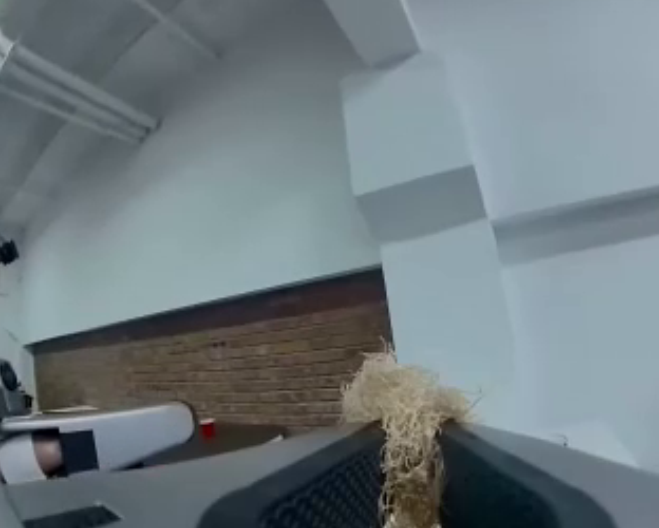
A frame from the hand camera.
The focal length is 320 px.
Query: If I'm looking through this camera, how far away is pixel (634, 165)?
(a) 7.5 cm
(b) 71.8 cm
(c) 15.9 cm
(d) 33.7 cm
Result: (b)
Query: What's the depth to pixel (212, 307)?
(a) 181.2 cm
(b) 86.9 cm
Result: (a)
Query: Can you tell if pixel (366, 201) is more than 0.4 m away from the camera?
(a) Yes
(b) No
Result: (a)
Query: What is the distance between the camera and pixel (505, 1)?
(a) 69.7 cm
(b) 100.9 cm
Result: (b)
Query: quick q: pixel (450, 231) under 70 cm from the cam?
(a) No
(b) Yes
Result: (a)
